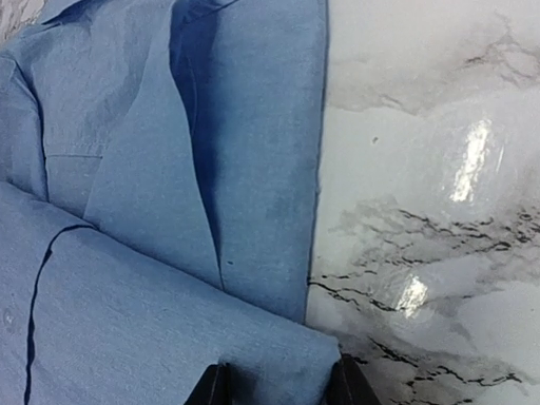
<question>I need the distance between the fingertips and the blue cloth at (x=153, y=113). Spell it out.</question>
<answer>Eleven centimetres.</answer>
